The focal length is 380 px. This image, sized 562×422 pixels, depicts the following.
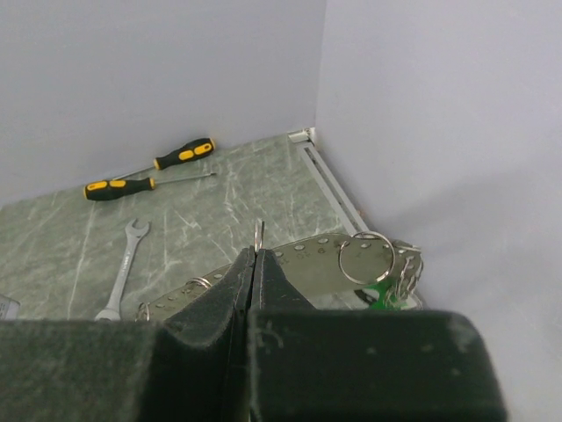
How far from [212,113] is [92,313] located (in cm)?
33.8

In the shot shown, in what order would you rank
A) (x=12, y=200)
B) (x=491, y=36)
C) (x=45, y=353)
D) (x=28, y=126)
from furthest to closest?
1. (x=12, y=200)
2. (x=28, y=126)
3. (x=491, y=36)
4. (x=45, y=353)

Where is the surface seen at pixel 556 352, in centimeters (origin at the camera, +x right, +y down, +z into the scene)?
(24.4, 12.5, 34.0)

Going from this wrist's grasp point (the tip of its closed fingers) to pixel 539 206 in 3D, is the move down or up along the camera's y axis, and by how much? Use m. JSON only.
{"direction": "up", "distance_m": 0.022}

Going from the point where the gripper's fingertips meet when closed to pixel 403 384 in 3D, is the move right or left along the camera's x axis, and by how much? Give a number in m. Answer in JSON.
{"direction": "right", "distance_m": 0.018}

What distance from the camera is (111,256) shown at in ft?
1.712

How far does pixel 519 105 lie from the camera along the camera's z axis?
30.6 centimetres

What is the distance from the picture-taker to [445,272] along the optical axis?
45.8 cm

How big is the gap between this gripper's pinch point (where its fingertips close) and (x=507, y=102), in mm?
278

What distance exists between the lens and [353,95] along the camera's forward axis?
54.1 centimetres

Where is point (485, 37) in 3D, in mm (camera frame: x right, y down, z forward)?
(169, -144, 316)

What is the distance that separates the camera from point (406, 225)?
51.1 cm

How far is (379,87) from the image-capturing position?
0.477 metres

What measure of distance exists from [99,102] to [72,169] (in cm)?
12.8

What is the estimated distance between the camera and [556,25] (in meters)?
0.262

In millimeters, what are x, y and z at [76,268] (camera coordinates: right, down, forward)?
(-277, 78, 509)

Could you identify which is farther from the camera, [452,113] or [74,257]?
[74,257]

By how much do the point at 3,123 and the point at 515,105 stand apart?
583 mm

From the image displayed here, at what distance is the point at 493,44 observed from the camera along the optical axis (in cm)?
31.1

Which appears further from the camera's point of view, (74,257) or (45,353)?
(74,257)

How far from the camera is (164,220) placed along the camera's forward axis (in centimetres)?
56.1

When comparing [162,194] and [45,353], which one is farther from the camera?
[162,194]

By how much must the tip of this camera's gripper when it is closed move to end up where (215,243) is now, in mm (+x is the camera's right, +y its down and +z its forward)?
(-84, 28, 388)

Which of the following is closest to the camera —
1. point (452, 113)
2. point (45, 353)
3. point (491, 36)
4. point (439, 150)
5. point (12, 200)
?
point (45, 353)

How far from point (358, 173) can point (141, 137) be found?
0.342m

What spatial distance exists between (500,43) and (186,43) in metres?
0.372
